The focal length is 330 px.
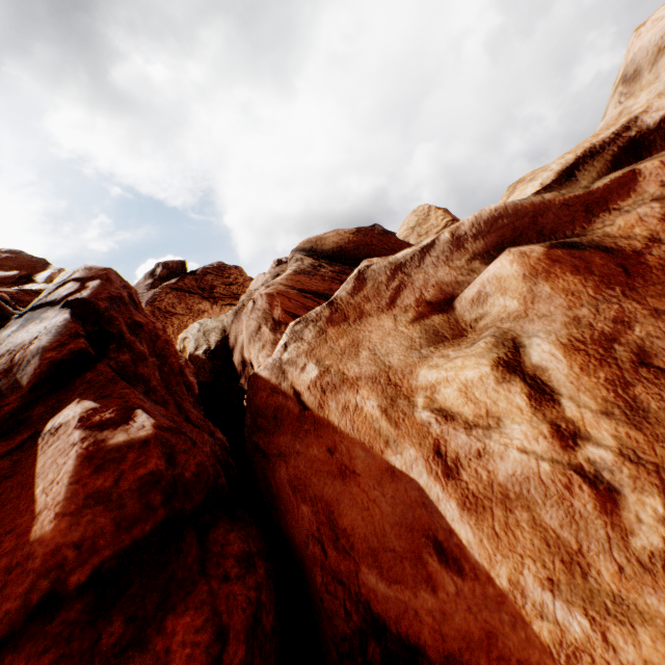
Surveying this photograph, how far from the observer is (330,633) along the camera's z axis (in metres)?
4.00

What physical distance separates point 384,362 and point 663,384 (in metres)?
3.30

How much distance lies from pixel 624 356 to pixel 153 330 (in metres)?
8.00

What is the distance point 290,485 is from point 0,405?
3851 millimetres

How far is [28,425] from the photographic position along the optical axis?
403cm

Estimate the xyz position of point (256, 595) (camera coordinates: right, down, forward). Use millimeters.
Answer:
(-844, 2910, 3674)

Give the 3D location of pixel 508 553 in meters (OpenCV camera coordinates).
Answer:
(1.83, 2.30, 3.46)

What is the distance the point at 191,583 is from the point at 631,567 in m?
4.08

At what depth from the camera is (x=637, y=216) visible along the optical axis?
14.4ft

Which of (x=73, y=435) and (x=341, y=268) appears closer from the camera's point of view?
(x=73, y=435)

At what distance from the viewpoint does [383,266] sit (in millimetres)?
6523

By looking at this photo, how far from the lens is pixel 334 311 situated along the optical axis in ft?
22.2

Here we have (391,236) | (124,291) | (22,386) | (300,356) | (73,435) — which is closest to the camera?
(73,435)

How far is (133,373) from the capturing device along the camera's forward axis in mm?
5906

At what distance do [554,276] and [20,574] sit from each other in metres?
6.32

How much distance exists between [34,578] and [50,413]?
7.20ft

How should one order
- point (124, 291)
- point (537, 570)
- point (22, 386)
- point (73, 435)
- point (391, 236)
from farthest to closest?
1. point (391, 236)
2. point (124, 291)
3. point (22, 386)
4. point (73, 435)
5. point (537, 570)

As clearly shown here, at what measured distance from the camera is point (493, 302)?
4.96m

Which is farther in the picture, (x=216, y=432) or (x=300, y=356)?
(x=216, y=432)

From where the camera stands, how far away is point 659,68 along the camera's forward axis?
5.29 metres

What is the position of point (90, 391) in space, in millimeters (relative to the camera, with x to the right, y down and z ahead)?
(-3227, 784, 4441)

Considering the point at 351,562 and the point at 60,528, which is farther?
the point at 351,562

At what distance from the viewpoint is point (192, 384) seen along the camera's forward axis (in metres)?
8.69
